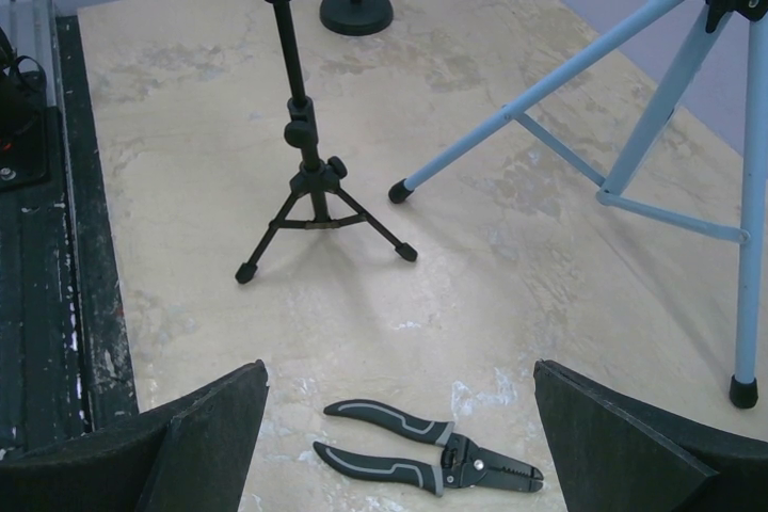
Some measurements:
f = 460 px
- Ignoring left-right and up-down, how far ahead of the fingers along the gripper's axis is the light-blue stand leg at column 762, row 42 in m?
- approximately 0.213 m
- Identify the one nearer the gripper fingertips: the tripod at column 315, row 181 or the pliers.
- the pliers
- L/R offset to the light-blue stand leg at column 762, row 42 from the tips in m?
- right by 0.224 m
